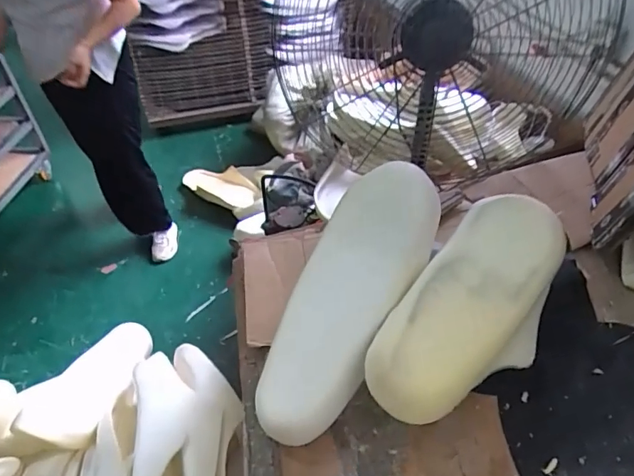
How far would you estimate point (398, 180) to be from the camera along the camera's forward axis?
818 mm

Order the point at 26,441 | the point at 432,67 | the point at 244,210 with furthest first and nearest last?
the point at 244,210 > the point at 26,441 > the point at 432,67

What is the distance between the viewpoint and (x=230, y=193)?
242.1 centimetres

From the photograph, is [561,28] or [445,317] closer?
[445,317]

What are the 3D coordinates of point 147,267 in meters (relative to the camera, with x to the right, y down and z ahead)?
(-0.740, 0.133, 2.074)

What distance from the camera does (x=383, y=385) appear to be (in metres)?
0.618

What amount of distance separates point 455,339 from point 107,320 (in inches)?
66.07

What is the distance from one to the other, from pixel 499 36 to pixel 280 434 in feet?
2.893

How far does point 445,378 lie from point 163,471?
76.5 cm

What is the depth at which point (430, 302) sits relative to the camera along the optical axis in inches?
26.37

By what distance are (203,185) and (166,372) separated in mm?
1526

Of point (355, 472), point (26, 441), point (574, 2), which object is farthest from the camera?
point (26, 441)

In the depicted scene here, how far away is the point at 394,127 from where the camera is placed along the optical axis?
43.85 inches

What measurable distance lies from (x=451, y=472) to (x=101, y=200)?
1963 millimetres

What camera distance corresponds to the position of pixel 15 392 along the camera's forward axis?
1249mm

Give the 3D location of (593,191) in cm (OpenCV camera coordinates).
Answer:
(57.8, -9.6, 98.4)

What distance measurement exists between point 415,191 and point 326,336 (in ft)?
0.971

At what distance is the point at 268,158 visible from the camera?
8.424 ft

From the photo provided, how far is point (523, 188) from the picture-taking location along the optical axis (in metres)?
1.010

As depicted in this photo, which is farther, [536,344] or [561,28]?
[561,28]

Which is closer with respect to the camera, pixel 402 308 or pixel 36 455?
pixel 402 308

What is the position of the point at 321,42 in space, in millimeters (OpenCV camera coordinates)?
(19, -857, 2119)

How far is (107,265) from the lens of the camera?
204.5 cm
